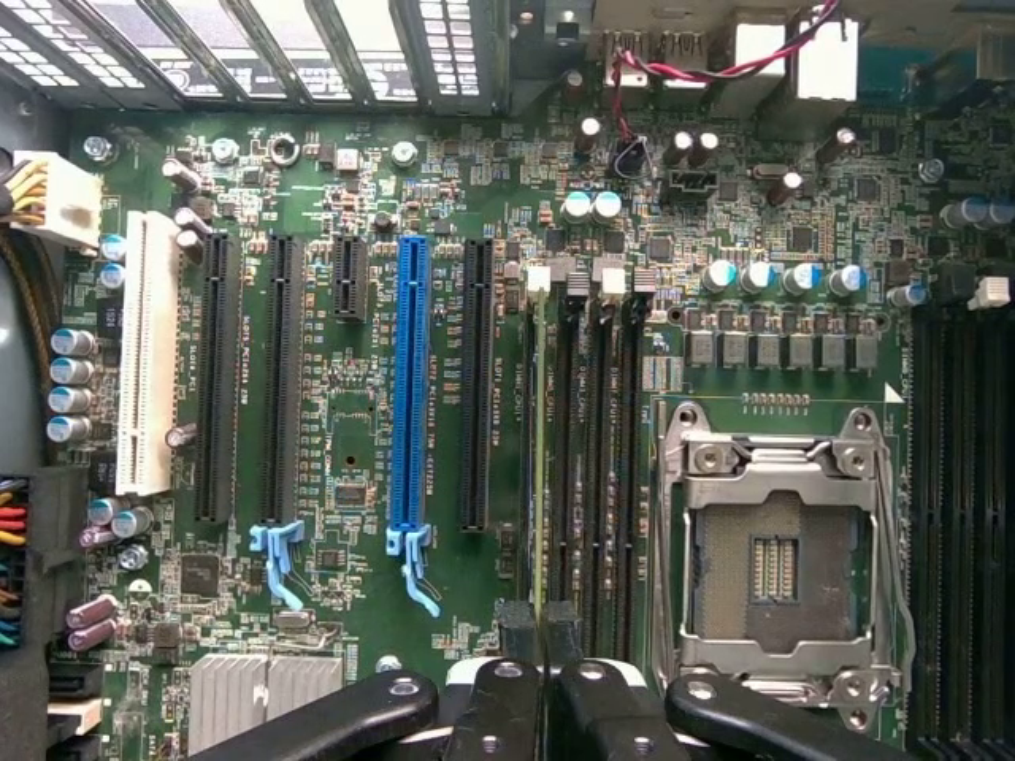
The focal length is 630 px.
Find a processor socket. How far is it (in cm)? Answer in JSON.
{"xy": [779, 549], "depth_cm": 19.6}
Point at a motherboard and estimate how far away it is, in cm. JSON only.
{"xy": [524, 192], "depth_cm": 20.2}
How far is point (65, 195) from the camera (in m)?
0.185
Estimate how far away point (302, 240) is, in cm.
20.1
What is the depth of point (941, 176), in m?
0.201
